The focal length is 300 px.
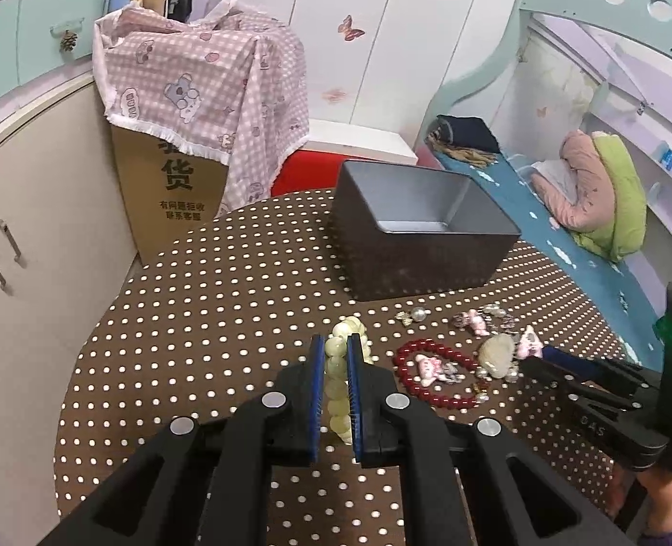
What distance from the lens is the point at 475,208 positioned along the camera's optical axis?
0.896 feet

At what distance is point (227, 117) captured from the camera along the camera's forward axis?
1.946ft

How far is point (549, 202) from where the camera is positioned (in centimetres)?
119.7

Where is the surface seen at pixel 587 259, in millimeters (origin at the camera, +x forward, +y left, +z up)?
(1006, -1154, 56)

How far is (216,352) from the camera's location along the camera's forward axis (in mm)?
172

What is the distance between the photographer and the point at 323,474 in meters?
0.135

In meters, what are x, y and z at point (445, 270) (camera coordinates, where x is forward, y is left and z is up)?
(0.222, -0.085, 0.002)

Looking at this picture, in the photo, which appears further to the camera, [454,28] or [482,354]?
[454,28]

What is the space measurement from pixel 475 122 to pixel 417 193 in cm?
135.0

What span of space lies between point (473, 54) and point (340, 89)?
0.733 m

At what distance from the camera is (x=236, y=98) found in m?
0.569

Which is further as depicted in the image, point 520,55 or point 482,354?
point 520,55

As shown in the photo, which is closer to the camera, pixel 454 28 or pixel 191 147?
pixel 191 147

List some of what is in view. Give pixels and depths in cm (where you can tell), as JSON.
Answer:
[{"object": "open grey box", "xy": [414, 245], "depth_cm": 18.9}, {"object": "pale green bead bracelet", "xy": [339, 380]}]

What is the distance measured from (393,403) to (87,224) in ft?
2.916

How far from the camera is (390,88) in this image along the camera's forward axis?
4.139 ft

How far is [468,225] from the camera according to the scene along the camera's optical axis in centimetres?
28.7

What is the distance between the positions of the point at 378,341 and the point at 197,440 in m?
0.160
